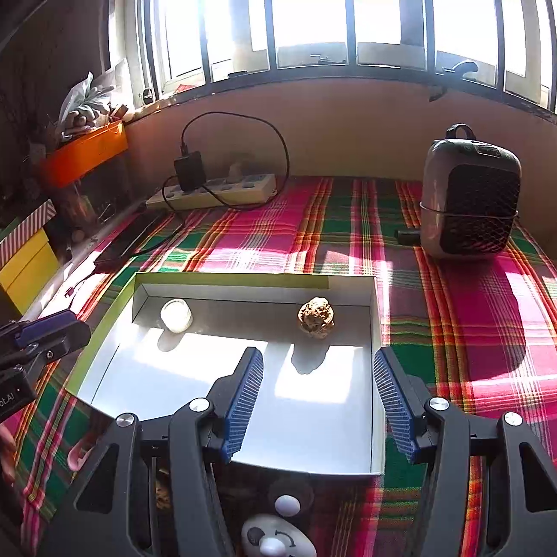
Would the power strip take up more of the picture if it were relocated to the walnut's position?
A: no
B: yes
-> B
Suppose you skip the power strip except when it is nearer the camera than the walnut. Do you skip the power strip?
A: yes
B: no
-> A
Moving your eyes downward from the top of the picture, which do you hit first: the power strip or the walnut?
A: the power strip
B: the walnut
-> A
